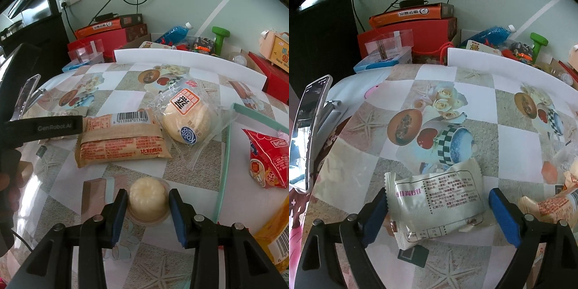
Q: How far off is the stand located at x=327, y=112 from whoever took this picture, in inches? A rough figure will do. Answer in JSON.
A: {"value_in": 7}
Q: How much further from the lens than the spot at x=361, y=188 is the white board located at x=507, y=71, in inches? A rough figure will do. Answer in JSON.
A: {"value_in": 4}
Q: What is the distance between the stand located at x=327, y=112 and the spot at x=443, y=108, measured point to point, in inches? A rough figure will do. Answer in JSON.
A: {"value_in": 7}
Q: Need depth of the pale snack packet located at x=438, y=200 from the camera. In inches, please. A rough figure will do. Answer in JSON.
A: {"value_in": 4}
